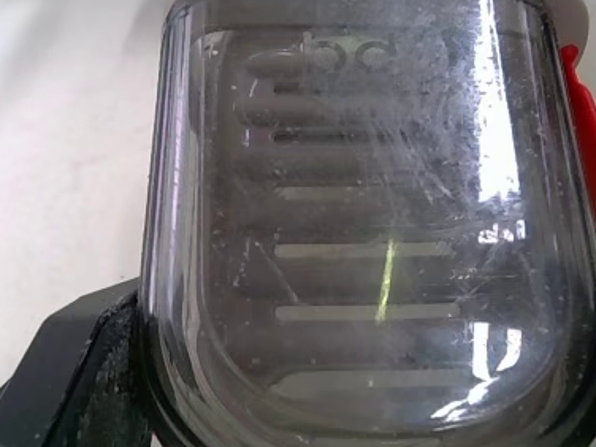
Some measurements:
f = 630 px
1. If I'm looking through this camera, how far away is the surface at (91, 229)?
22.2 cm
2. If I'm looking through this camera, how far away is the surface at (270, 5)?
9.7 cm
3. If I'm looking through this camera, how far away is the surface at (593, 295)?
8.2 cm
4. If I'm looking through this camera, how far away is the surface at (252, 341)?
7.7 cm
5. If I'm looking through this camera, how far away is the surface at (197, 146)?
8.9 cm
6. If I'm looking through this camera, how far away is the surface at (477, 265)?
8.0 cm
